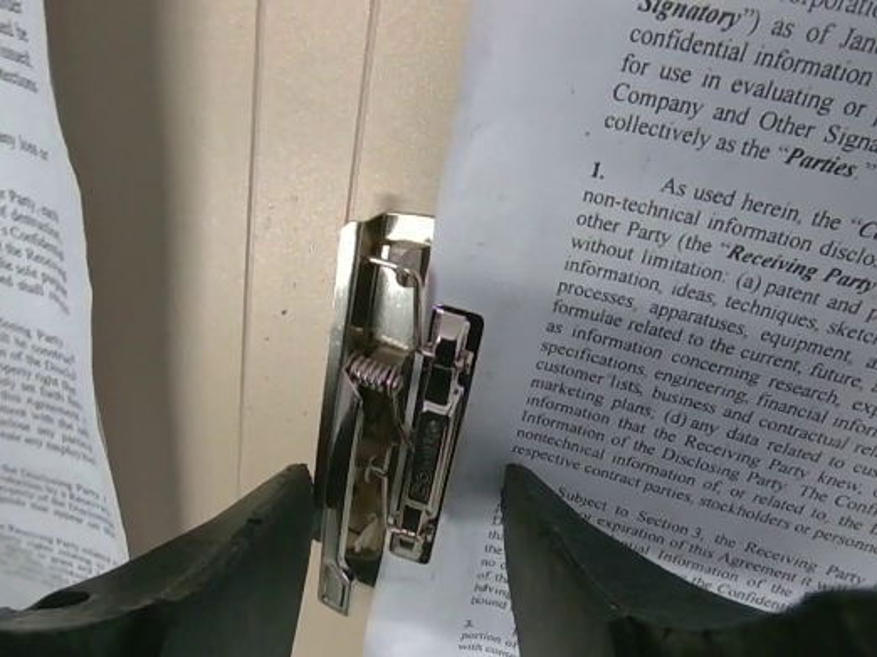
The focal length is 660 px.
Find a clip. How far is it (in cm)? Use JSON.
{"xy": [400, 373], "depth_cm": 13.6}
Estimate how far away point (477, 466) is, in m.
0.150
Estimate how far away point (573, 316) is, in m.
0.129
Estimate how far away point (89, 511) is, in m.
0.190
